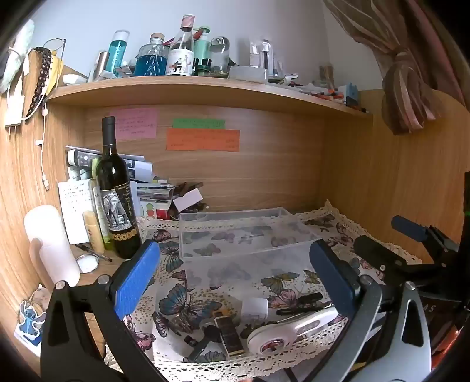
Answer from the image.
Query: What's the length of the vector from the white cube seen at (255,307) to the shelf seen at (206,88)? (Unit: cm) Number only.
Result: 34.6
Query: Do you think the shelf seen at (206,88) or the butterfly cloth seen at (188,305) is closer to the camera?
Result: butterfly cloth
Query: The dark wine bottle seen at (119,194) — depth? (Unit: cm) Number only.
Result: 28.0
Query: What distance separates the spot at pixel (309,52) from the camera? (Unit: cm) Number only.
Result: 48.1
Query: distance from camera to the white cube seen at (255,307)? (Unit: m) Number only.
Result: 0.204
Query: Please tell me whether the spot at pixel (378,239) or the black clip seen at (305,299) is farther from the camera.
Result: spot at pixel (378,239)
